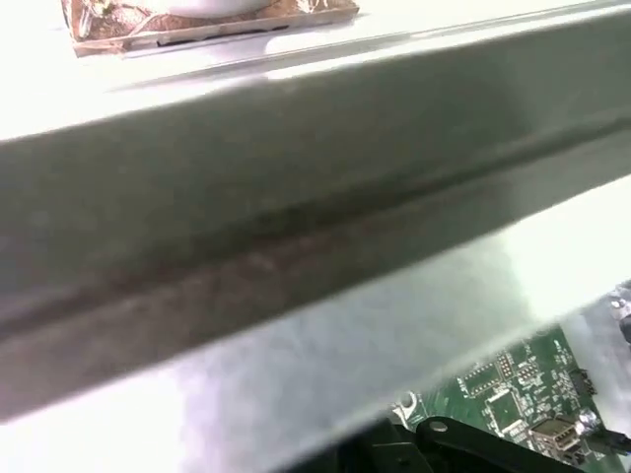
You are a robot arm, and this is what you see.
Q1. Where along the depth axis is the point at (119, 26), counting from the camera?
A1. 0.192 m

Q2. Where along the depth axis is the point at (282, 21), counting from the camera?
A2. 0.218 m

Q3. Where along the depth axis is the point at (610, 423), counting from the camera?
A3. 0.213 m

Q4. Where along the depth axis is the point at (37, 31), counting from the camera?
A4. 0.192 m

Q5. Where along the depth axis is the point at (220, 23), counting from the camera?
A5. 0.206 m

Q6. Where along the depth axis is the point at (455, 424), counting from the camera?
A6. 0.141 m

